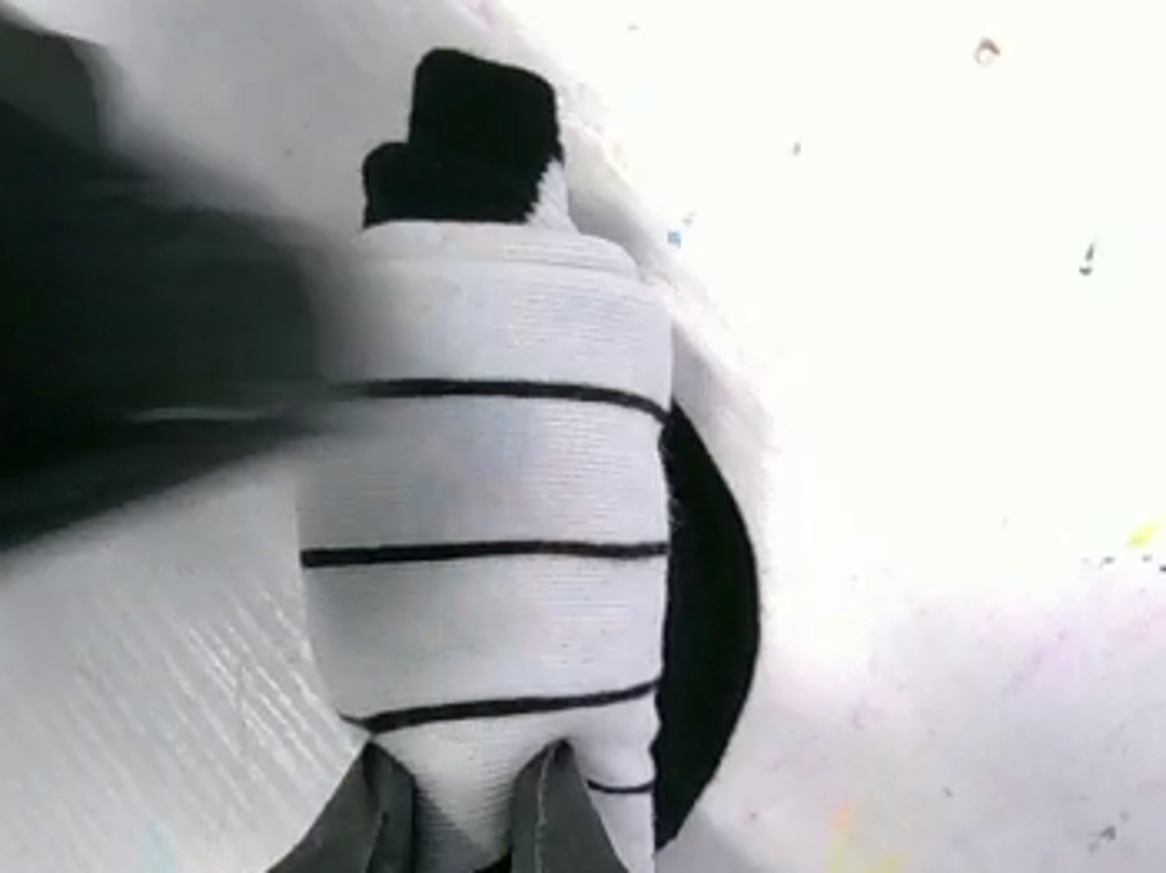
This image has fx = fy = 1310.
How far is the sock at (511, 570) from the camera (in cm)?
13.5
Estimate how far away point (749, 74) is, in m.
0.154
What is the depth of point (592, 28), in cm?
15.8
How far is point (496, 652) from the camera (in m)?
0.127
